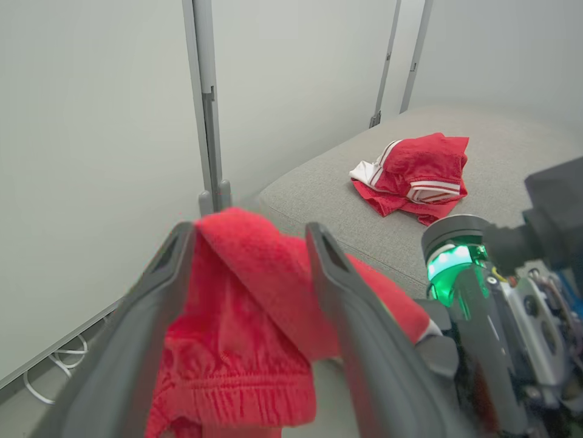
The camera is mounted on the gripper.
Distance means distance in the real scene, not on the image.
From the point at column 287, row 311 to the point at column 448, row 162 it is 16.1 inches.
Looking through the camera, the point at column 287, row 311 is about 4.5 inches away.
The straight-line distance between the point at column 372, row 213 and the point at column 45, row 134 is 21.8 inches.
The direct distance between the point at column 386, row 24 and the point at column 526, row 100 works out to 25.2 inches.
